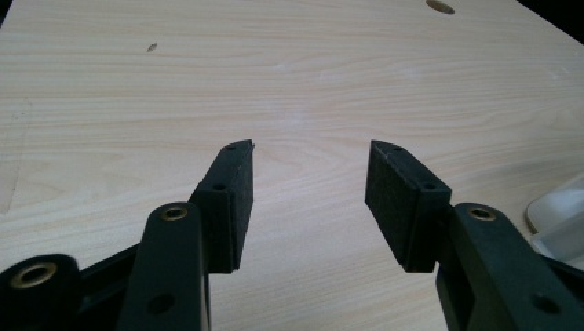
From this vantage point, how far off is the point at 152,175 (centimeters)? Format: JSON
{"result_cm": 18.8}
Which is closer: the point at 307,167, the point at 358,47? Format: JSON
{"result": "point at 307,167"}
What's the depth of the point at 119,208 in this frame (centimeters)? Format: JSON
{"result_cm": 17.0}
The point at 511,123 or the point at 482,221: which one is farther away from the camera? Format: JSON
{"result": "point at 511,123"}
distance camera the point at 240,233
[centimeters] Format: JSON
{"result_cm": 8.7}
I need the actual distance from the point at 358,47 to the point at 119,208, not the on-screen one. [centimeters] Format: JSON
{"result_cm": 29.6}
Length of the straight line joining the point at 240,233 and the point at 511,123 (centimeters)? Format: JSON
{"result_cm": 34.2}
